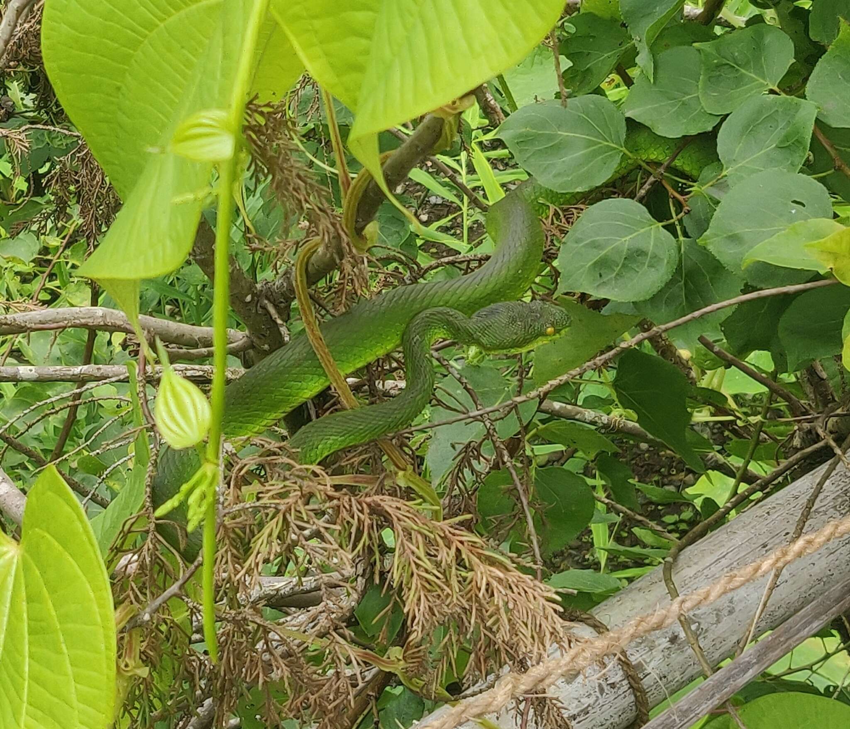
**Question:** To grasp the dark green leaf at pixel (764, 221), what opening width is needed? (in centimetres) Roughly is fine.
**Answer:** I'd say 5 cm.

**Question:** How far is the thin twig at pixel (502, 458) from where the picture was taken? (in centimetres) Roughly is fine.
**Answer:** 60 cm or so.

